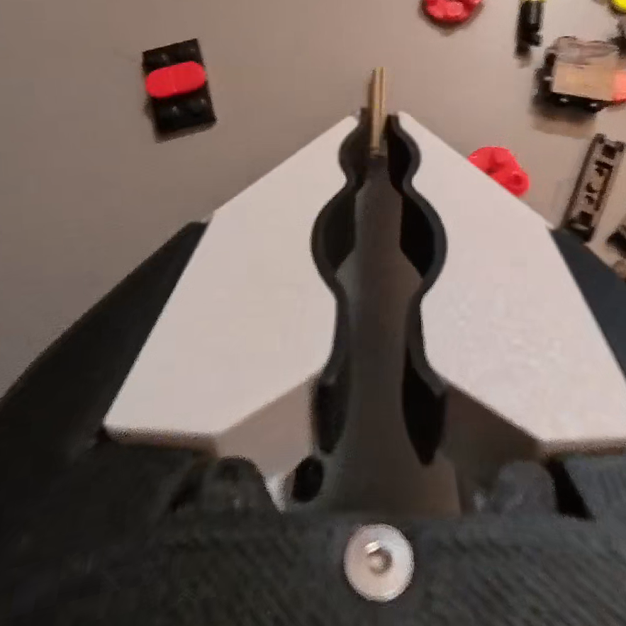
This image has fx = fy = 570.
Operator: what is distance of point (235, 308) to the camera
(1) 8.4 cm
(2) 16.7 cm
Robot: 1
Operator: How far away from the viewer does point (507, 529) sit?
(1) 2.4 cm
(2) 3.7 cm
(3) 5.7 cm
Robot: 3
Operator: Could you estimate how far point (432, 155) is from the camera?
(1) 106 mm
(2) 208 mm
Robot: 1
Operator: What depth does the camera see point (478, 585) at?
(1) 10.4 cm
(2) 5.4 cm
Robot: 2
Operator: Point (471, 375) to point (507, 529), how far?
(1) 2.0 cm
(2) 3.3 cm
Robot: 1
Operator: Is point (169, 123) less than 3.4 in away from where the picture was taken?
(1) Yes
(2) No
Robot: 2
